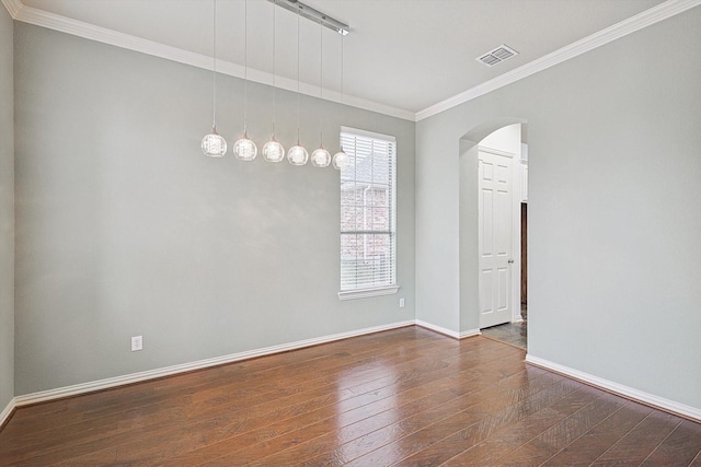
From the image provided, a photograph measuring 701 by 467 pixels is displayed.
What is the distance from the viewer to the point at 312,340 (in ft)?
13.5

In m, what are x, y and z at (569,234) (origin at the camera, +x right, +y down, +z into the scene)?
(2.01, 0.01, 3.23)

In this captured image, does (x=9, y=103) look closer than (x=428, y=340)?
Yes

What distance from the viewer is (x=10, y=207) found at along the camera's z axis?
257cm

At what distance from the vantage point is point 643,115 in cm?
275

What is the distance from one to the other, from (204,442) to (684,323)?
3443mm

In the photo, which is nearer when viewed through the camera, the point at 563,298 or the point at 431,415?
the point at 431,415

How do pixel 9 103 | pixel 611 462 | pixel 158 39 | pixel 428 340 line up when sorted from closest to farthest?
pixel 611 462, pixel 9 103, pixel 158 39, pixel 428 340

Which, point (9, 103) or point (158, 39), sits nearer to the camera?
point (9, 103)

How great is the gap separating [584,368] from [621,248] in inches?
43.9

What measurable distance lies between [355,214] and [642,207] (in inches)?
110

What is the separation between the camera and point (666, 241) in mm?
2625

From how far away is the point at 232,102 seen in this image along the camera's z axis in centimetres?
356

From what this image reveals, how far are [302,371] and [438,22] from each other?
330 cm

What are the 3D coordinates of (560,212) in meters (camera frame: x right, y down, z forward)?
(1.98, -0.20, 3.31)

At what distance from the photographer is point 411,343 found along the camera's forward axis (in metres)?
4.19

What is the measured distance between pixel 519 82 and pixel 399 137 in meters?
1.61

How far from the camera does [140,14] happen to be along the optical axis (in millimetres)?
2736

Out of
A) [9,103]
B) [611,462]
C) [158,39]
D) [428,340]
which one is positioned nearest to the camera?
[611,462]

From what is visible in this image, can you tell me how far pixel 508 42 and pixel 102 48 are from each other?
137 inches

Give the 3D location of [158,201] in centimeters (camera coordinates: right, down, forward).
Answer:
(-174, -29, 319)

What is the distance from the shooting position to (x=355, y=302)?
4.45 m

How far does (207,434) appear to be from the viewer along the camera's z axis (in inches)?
92.0
